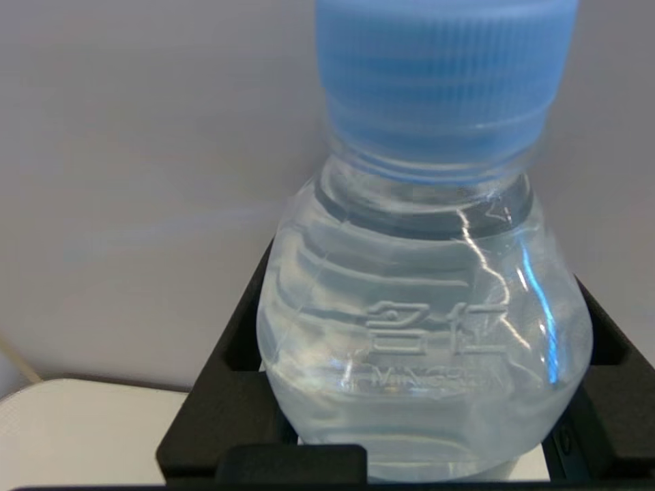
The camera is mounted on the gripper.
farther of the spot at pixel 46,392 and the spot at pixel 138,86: the spot at pixel 46,392
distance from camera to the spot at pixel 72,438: 0.211 meters
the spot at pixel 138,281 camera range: 0.168 meters
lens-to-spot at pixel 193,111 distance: 0.116 meters
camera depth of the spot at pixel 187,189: 0.134 meters
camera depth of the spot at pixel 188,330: 0.185 meters
